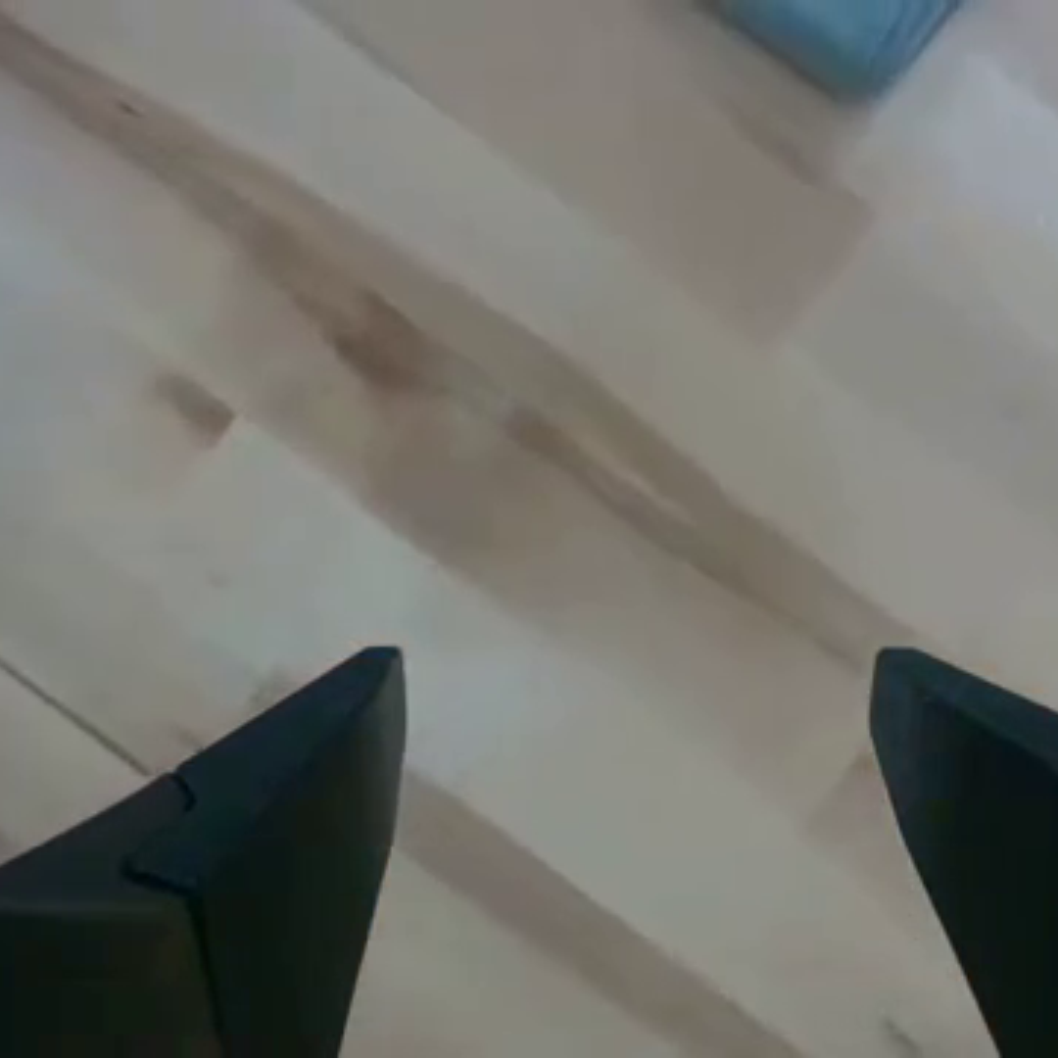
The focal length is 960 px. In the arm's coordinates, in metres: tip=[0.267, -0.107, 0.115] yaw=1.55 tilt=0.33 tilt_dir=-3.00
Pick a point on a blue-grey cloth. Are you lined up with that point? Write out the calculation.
Blue-grey cloth: pixel (850, 42)
Spot straight below the gripper: (648, 585)
Error right in the image ≈ 0.044 m
Error up in the image ≈ 0.122 m
Image right, in the arm's axes = (cos(yaw), sin(yaw)) = (cos(1.55), sin(1.55)) = (0.021, 1.000)
Image up, in the arm's axes = (-sin(yaw), cos(yaw)) = (-1.000, 0.021)
Move = error right * image right + error up * image up = 0.044 * (0.021, 1.000) + 0.122 * (-1.000, 0.021) = (-0.121, 0.047) m
Goal = tip + move = (0.267, -0.107) + (-0.121, 0.047) = (0.146, -0.060) m
Length of the move = sqrt((-0.121)^2 + 0.047^2) = 0.130 m
Lined up (within 0.02 m)? 0.130 >= 0.02, so no
